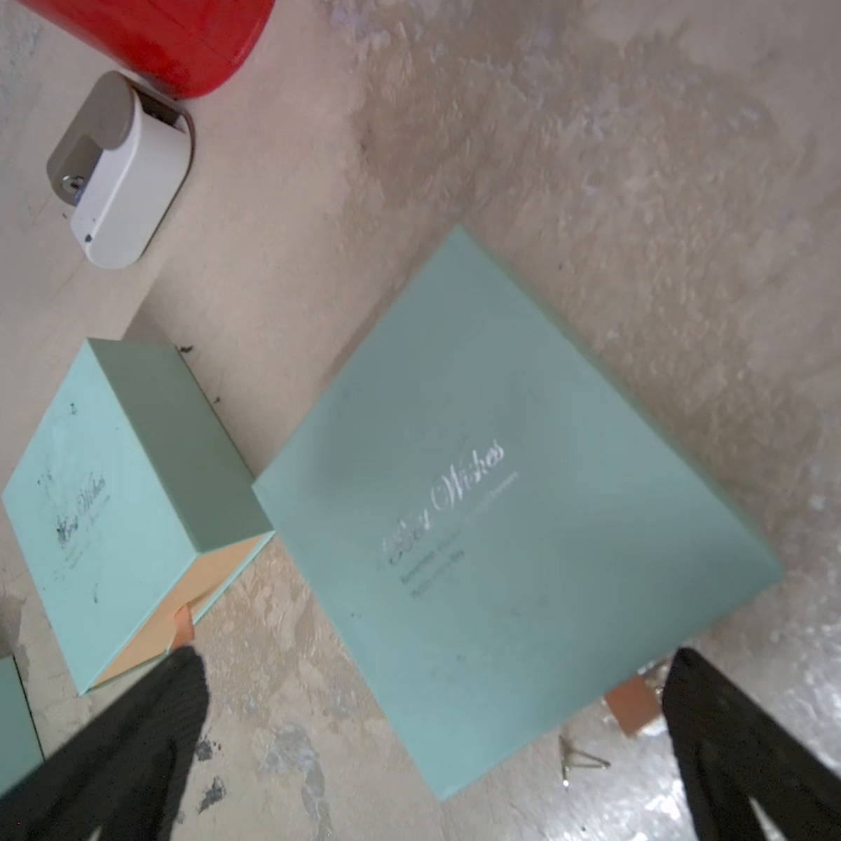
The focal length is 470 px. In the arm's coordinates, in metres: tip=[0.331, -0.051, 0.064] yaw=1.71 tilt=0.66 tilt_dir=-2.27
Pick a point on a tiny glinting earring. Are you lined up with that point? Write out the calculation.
Tiny glinting earring: at (578, 757)
Spot straight below the gripper: (470, 651)
Offset right in the picture: about 0.017 m
Offset up in the picture: about -0.041 m
Picture right, in the arm's axes = (cos(yaw), sin(yaw)) = (cos(1.71), sin(1.71)) = (-0.139, 0.990)
Picture up, in the arm's axes = (-sin(yaw), cos(yaw)) = (-0.990, -0.139)
Move = offset right * picture right + offset up * picture up = 0.017 * (-0.139, 0.990) + (-0.041) * (-0.990, -0.139) = (0.038, 0.023) m
New position = tip + move = (0.331, -0.051) + (0.038, 0.023) = (0.369, -0.028) m
Length of the move = sqrt(0.038^2 + 0.023^2) = 0.044 m
Lined up (within 0.02 m)? 0.044 >= 0.02, so no
